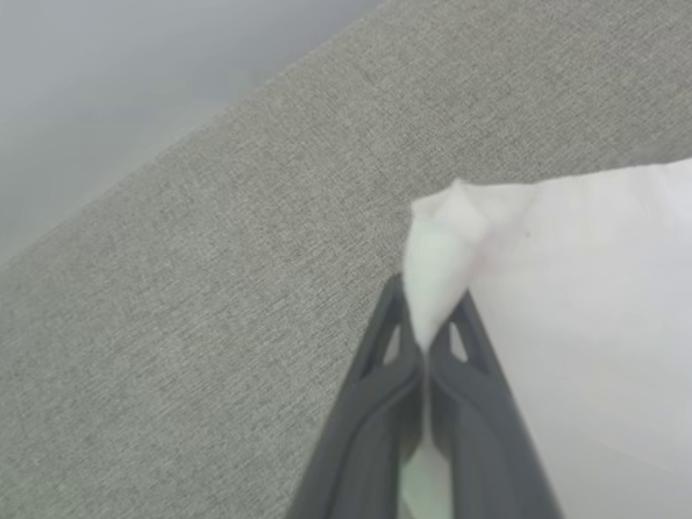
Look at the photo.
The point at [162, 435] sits 21.2 centimeters from the camera.
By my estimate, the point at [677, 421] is 15.5 centimeters from the camera.
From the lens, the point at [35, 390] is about 23.6 centimeters away.
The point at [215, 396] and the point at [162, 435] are 2.2 centimeters apart.
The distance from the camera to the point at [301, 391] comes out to 20.2 centimeters.
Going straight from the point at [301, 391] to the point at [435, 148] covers 10.6 centimeters.
